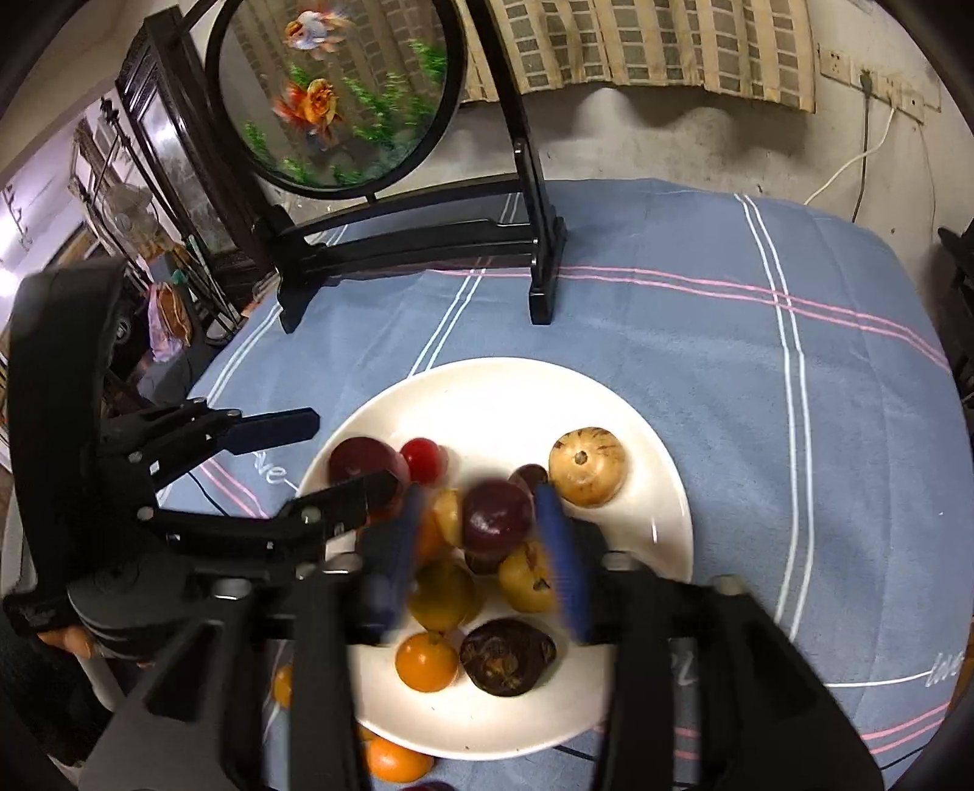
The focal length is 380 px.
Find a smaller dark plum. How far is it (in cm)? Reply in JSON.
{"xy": [497, 518], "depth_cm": 18.4}
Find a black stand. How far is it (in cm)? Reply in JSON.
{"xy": [541, 274], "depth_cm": 31.2}
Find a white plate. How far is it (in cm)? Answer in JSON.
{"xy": [669, 487], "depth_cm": 17.9}
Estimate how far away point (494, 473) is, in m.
0.24
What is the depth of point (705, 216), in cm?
32.1
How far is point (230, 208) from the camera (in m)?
1.09
